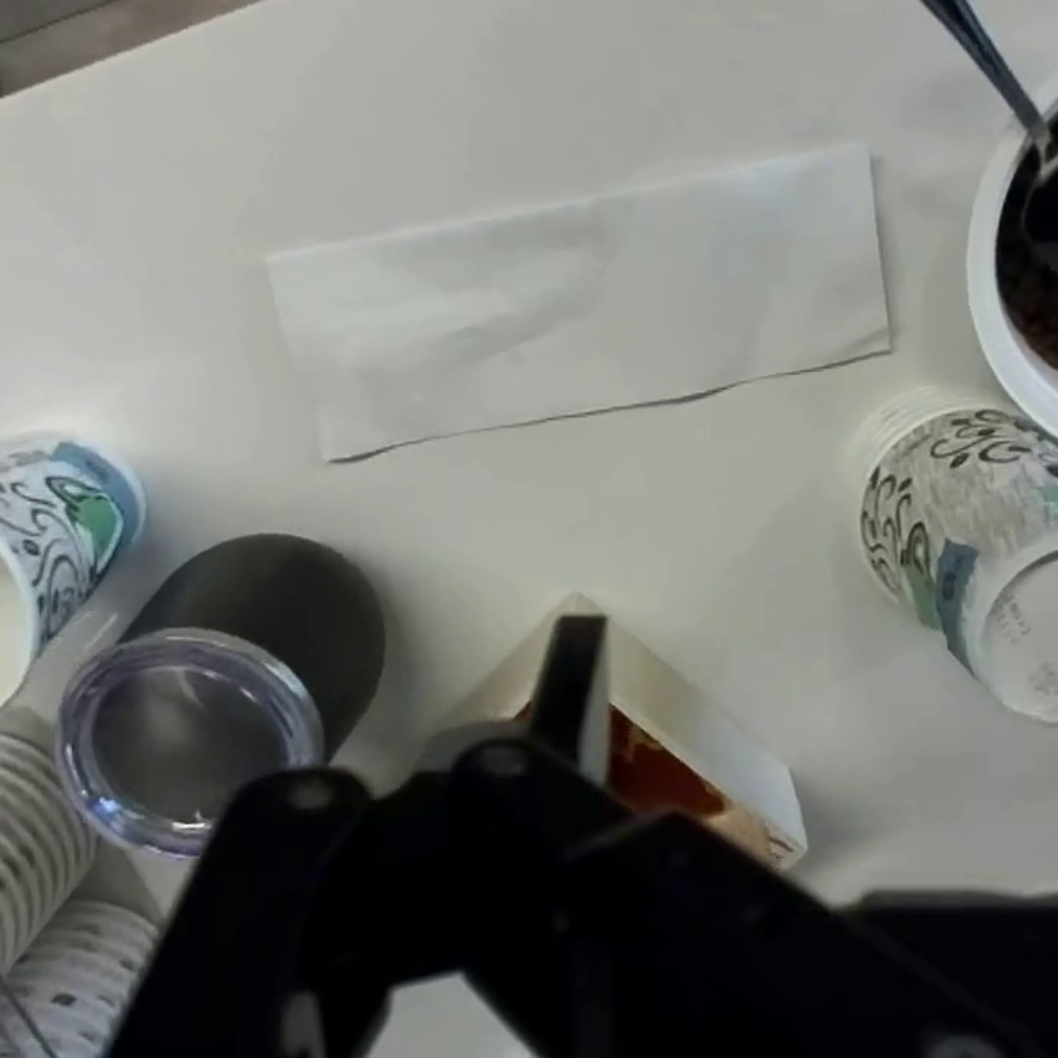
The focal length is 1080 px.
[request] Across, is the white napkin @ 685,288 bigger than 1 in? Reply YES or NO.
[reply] YES
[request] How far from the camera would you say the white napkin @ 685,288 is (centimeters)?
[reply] Around 42.2 cm
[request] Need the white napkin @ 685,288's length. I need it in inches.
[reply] Around 9.2 in
